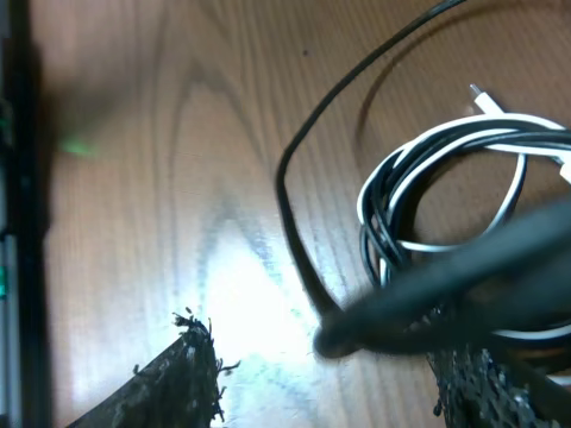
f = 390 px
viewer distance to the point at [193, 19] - 306 mm
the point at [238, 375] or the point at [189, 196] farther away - The point at [189, 196]
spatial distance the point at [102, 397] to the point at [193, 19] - 281 mm
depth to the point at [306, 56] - 252 mm
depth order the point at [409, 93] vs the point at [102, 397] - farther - The point at [102, 397]
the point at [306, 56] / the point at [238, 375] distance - 202 mm
